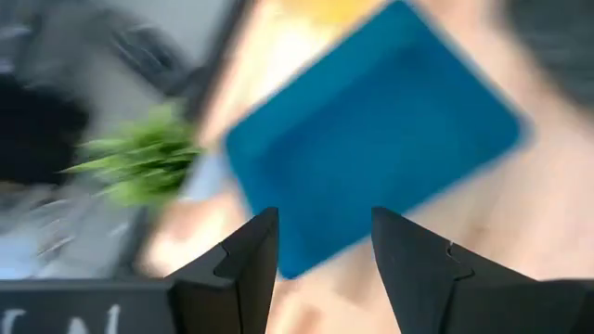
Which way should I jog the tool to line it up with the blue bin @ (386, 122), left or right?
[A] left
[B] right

B

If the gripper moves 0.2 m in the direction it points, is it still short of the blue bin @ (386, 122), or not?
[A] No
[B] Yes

B

